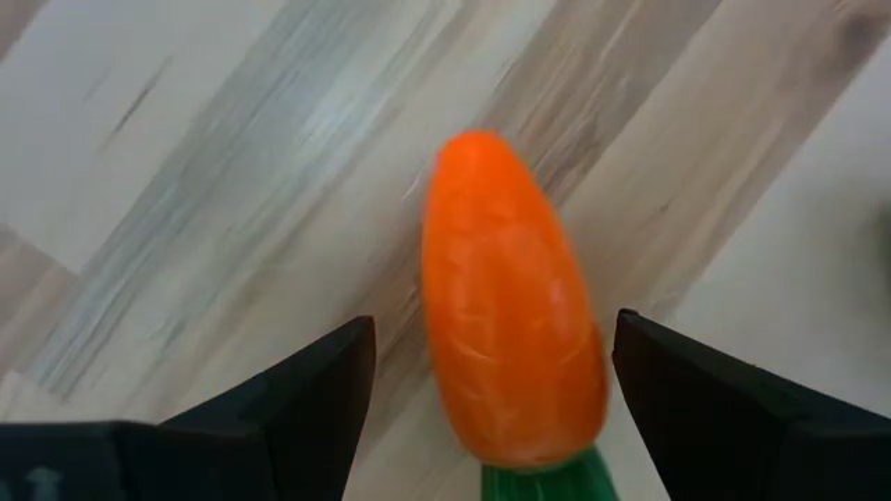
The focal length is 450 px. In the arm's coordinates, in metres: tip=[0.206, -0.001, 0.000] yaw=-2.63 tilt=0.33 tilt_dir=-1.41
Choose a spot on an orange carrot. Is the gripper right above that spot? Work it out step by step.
Orange carrot: at (508, 306)
Spot straight below the gripper: (491, 333)
Offset right in the picture: about 0.001 m
Offset up in the picture: about 0.010 m
Picture right, in the arm's axes = (cos(yaw), sin(yaw)) = (cos(-2.63), sin(-2.63)) = (-0.872, -0.490)
Picture up, in the arm's axes = (-sin(yaw), cos(yaw)) = (0.490, -0.872)
Move = offset right * picture right + offset up * picture up = 0.001 * (-0.872, -0.490) + 0.010 * (0.490, -0.872) = (0.004, -0.009) m
Target = tip + move = (0.206, -0.001) + (0.004, -0.009) = (0.210, -0.010) m
Length of the move = sqrt(0.004^2 + (-0.009)^2) = 0.010 m
Lined up (within 0.02 m)? 0.010 < 0.02, so yes
